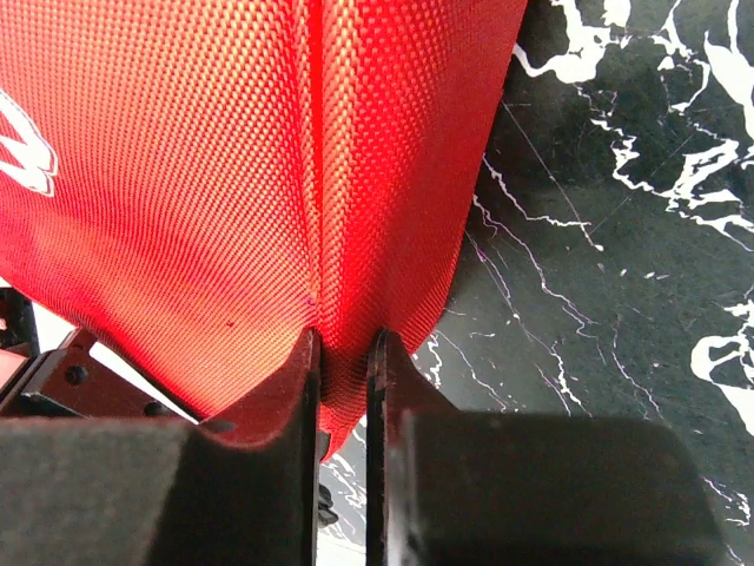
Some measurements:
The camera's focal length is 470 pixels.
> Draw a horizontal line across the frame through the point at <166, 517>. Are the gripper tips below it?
no
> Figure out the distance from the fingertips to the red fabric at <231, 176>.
0.063 metres
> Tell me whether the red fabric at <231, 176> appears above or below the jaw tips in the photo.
above
